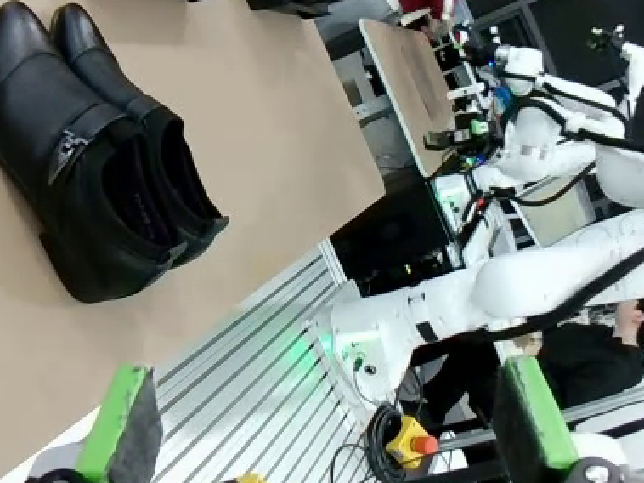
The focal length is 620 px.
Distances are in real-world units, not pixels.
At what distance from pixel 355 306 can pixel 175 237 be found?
679mm

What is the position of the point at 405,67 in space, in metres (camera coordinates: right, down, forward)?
(0.329, -0.686, 2.352)

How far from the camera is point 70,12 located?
521 millimetres

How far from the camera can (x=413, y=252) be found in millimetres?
2191

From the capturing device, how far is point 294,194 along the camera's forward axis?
0.892 meters

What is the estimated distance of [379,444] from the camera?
111.6cm

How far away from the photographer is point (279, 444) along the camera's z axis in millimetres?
892

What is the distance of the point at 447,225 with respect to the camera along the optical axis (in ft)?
6.916

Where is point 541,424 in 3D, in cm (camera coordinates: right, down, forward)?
(4.4, 3.8, 11.7)

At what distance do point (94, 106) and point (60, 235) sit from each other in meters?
0.105

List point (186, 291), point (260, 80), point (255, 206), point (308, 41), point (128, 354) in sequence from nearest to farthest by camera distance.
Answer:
1. point (128, 354)
2. point (186, 291)
3. point (255, 206)
4. point (260, 80)
5. point (308, 41)

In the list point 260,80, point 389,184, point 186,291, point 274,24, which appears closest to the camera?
point 186,291

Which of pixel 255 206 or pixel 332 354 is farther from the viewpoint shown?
pixel 332 354

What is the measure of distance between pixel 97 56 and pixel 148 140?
0.381 ft

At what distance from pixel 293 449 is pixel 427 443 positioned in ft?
1.134

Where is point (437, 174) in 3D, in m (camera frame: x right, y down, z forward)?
(0.423, -0.244, 2.222)

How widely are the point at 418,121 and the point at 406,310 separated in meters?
1.319

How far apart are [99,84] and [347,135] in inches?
27.73

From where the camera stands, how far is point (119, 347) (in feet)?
1.663

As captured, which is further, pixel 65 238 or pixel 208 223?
pixel 208 223

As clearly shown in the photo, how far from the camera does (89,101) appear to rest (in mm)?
463

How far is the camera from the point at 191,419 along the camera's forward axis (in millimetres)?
750

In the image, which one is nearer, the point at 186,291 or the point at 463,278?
the point at 186,291
